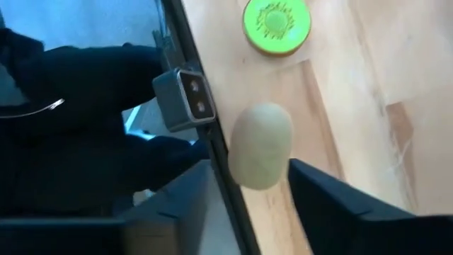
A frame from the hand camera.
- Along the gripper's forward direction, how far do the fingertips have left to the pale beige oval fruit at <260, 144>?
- 4.6 centimetres
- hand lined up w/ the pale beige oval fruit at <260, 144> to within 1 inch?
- yes
